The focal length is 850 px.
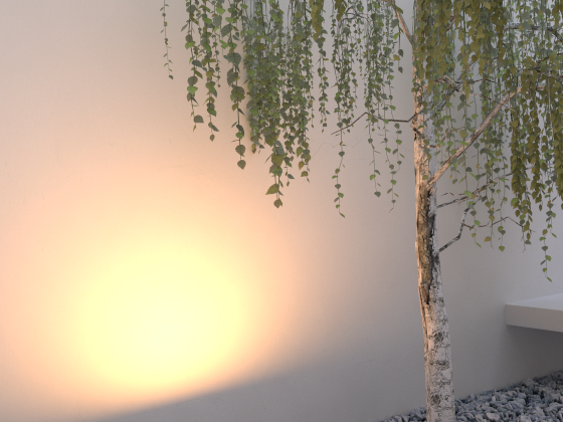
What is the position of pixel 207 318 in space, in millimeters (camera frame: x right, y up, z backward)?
(-262, -408, -3348)

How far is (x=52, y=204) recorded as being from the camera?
10.2 ft

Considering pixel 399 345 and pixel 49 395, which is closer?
pixel 49 395

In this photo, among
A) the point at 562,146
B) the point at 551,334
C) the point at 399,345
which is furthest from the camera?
the point at 551,334

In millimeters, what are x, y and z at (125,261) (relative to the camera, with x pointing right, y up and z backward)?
(-530, -184, -3215)

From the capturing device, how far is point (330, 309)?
11.8ft

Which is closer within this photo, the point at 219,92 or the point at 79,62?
the point at 79,62

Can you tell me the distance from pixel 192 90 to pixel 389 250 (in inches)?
48.7

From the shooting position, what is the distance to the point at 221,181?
3.38m

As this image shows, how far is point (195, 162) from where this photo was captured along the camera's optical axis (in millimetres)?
3333

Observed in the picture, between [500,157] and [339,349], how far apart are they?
1237mm

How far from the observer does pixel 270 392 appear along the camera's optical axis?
3.47 meters

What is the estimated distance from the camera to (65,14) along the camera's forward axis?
10.3 feet

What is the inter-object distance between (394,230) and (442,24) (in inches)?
61.5

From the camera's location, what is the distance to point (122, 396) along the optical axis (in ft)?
10.5

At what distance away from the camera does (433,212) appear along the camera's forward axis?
316 centimetres

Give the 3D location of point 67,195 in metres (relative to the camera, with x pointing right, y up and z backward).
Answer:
(-0.70, 0.05, -3.13)

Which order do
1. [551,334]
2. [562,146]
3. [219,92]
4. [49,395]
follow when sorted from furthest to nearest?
[551,334], [219,92], [49,395], [562,146]

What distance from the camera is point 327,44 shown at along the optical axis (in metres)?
3.59

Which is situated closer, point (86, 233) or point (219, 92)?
point (86, 233)

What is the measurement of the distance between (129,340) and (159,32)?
1.11 metres

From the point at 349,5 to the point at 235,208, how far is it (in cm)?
99

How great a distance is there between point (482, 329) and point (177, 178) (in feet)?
5.37
